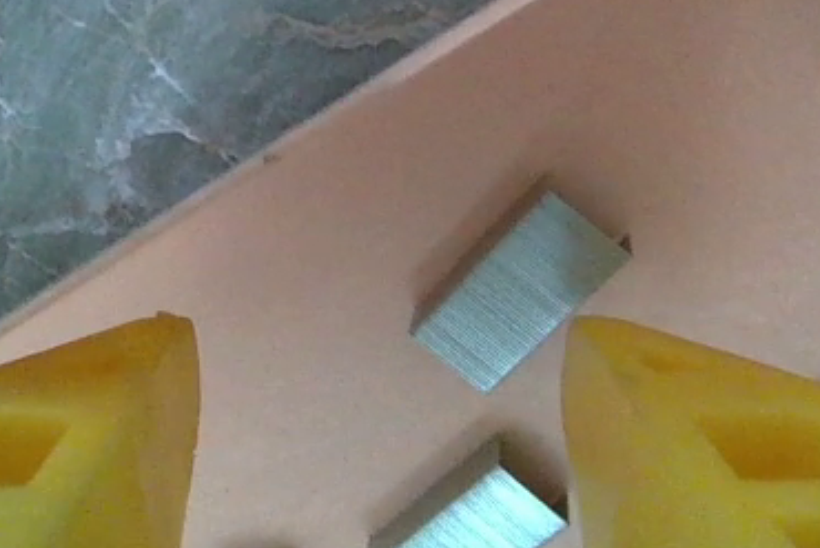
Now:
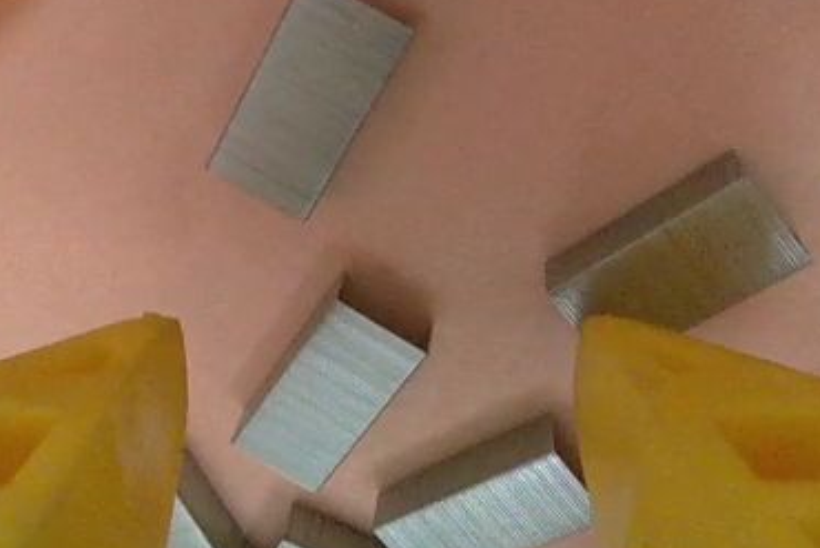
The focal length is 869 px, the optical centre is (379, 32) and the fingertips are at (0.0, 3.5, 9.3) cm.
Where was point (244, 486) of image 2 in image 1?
out of view
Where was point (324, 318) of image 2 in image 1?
[482, 477]
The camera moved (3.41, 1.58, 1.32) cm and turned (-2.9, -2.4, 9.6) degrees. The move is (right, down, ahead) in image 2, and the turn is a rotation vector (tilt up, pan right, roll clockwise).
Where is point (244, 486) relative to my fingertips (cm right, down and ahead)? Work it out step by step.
In image 1: out of view, so can't triangulate
Estimated depth ≈ 11.9 cm
Right of the camera = (x - centre x) × depth / focal length = (244 - 379) × 11.9 / 869 = -1.8 cm
Down from the camera = (y - centre y) × depth / focal length = (486 - 32) × 11.9 / 869 = 6.2 cm
From the fingertips = (right, down, depth) - fingertips = (-1.8, 6.2, 11.9) - (0.0, 3.5, 9.3) = (-1.8, 2.7, 2.6) cm
Between the fingers? no
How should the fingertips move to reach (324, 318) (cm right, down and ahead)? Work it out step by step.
In image 1: (482, 477)
Lens distortion: small
Without the rotation = (482, 477) rotated by (2.9, 2.4, -9.6) degrees = (584, 400)
Disparity in x = 584 - 324 = 260 px
Pixels from centre = 584 - 379 = 205 px
Depth = (focal length × move right - pixels from centre × move ahead) / disparity = (869 × 3.41 - 205 × 1.32) / 260 = (2963.29 - 270.6) / 260 = 2692.69 / 260 = 10.4 cm
Right of the camera = (x - centre x) × depth / focal length = (324 - 379) × 10.4 / 869 = -0.7 cm
Down from the camera = (y - centre y) × depth / focal length = (318 - 32) × 10.4 / 869 = 3.4 cm
From the fingertips = (right, down, depth) - fingertips = (-0.7, 3.4, 10.4) - (0.0, 3.5, 9.3) = (-0.7, -0.1, 1.1) cm
Between the fingers? maybe
